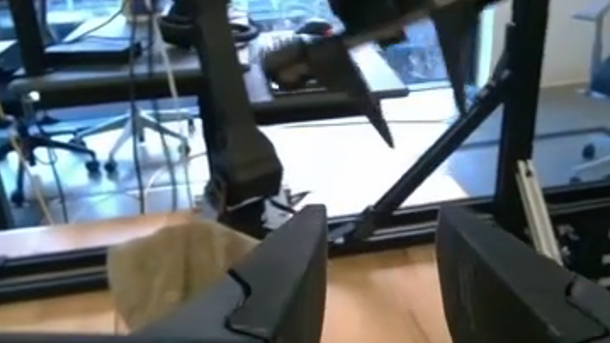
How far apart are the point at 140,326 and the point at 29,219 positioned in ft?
7.60

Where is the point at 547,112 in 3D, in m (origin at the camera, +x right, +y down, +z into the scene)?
(1.527, -0.369, 3.372)

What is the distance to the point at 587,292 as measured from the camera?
0.225 feet

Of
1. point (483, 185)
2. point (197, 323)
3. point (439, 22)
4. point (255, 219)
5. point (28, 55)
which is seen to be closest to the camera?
point (197, 323)

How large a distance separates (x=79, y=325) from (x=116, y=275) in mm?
232

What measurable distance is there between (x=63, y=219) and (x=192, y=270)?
2.34 metres

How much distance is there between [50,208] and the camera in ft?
8.74

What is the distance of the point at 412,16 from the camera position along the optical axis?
0.37 meters

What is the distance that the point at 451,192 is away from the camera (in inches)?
34.10

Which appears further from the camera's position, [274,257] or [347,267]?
[347,267]

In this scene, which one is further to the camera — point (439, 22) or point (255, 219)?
point (255, 219)

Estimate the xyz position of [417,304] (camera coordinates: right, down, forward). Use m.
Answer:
(0.134, 0.158, 0.662)

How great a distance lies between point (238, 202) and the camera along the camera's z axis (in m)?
0.71

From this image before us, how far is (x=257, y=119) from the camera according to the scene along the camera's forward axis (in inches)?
43.94

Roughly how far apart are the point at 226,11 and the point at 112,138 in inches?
114.87

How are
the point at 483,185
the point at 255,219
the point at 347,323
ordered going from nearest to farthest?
the point at 347,323 < the point at 255,219 < the point at 483,185

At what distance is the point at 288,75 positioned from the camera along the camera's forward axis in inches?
15.22

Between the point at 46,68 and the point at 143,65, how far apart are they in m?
0.20

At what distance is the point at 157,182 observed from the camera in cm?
286.3

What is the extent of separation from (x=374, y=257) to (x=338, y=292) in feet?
0.28

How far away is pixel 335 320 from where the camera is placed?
650 millimetres

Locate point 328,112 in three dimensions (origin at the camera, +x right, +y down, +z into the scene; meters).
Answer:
(0.051, -0.124, 1.151)

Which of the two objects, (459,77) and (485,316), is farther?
(459,77)
